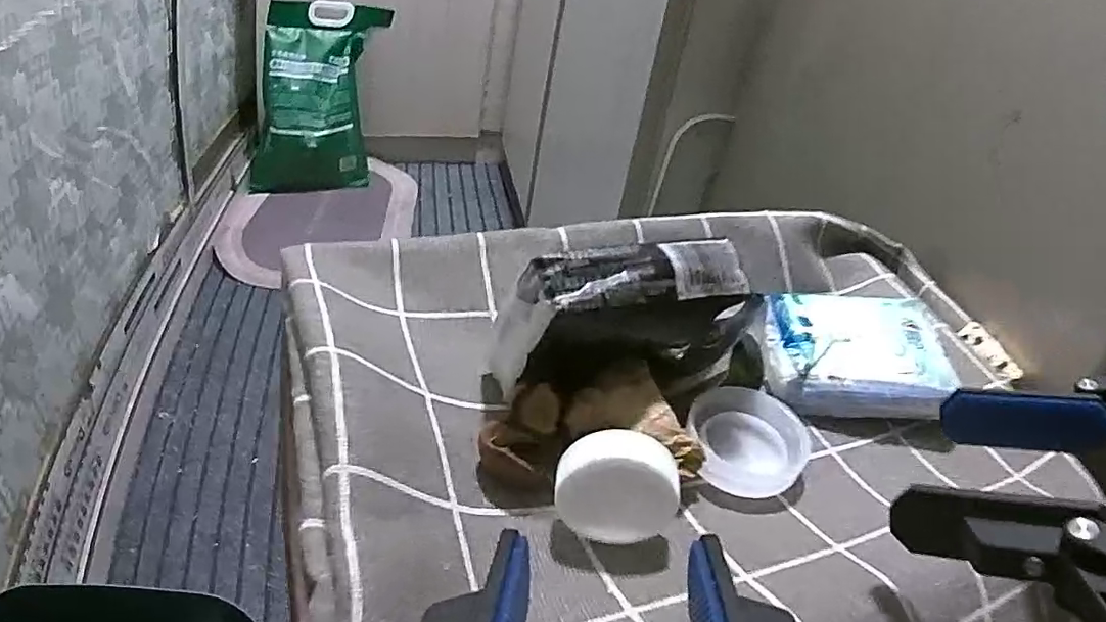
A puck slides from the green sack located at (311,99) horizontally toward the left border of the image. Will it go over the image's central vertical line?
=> no
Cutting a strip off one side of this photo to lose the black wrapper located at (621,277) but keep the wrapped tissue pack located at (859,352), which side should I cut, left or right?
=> left
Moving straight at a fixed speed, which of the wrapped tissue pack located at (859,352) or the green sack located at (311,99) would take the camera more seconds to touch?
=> the green sack
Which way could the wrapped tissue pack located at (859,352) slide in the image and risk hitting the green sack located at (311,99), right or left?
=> left
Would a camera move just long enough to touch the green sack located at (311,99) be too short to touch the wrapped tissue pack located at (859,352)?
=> no
